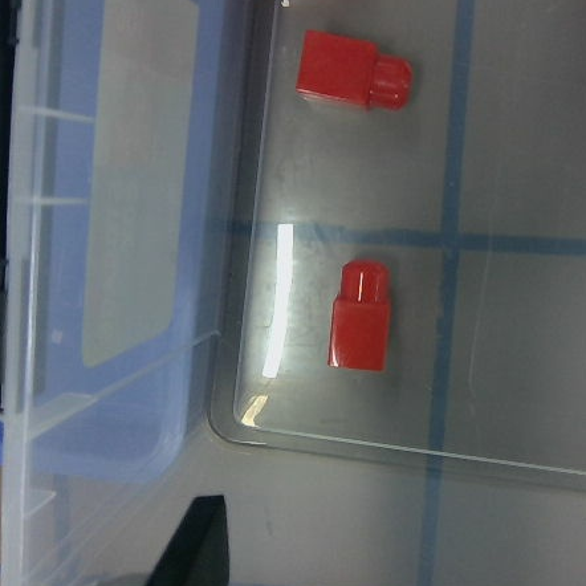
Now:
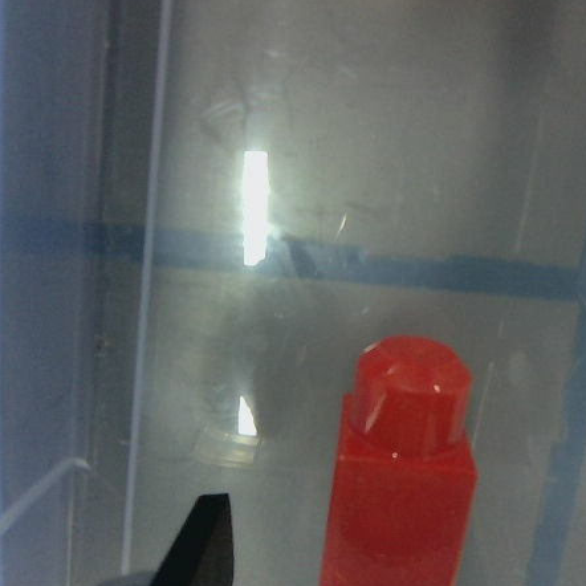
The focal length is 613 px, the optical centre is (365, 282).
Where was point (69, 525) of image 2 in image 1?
[210, 366]
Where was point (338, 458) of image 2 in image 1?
[334, 303]
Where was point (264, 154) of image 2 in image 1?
[302, 186]
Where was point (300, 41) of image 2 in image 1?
[316, 141]
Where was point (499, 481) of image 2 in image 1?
[414, 337]
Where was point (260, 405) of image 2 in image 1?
[301, 301]
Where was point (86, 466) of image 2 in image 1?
[220, 335]
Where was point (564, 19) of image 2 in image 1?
[422, 128]
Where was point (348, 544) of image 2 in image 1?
[338, 339]
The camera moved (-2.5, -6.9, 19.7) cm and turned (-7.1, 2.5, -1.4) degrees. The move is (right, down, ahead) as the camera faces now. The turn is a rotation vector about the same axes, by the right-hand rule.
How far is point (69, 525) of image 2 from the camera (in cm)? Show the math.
In image 1: (210, 366)
Lens distortion: small
Corrected for the turn = (210, 366) rotated by (7.1, -2.5, 1.4) degrees = (182, 286)
Parallax in y = 286 − 525 = -239 px
Pixels from centre = 286 − 282 = 4 px
Depth = (focal length × move down − pixels from centre × move ahead) ÷ parallax = (613 × (-6.9) − 4 × 19.7) ÷ (-239) = (-4229.7 − 78.8) ÷ (-239) = -4308.5 ÷ (-239) = 18.0 cm
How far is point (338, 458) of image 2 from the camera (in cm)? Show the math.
In image 1: (334, 303)
Lens distortion: small
Corrected for the turn = (334, 303) rotated by (7.1, -2.5, 1.4) degrees = (307, 226)
Parallax in y = 226 − 458 = -232 px
Pixels from centre = 226 − 282 = -56 px
Depth = (focal length × move down − pixels from centre × move ahead) ÷ parallax = (613 × (-6.9) − (-56) × 19.7) ÷ (-232) = (-4229.7 − (-1103.2)) ÷ (-232) = -3126.5 ÷ (-232) = 13.5 cm
